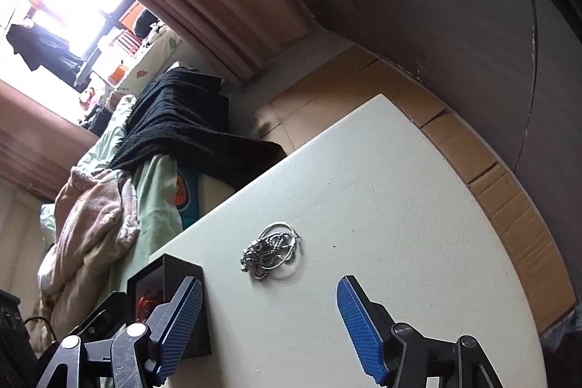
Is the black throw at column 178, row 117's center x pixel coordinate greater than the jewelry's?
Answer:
no
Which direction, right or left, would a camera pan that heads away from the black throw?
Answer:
right
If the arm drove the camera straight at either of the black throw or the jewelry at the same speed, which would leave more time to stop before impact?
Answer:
the black throw
